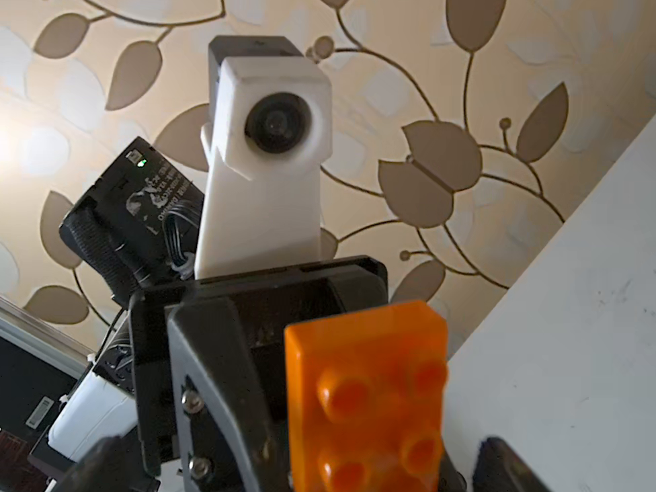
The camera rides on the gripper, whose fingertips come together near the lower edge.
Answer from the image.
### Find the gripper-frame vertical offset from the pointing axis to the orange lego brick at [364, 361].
up by 0.9 inches

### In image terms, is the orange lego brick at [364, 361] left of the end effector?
no

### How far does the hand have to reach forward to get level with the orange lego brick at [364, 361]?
approx. 0.3 inches

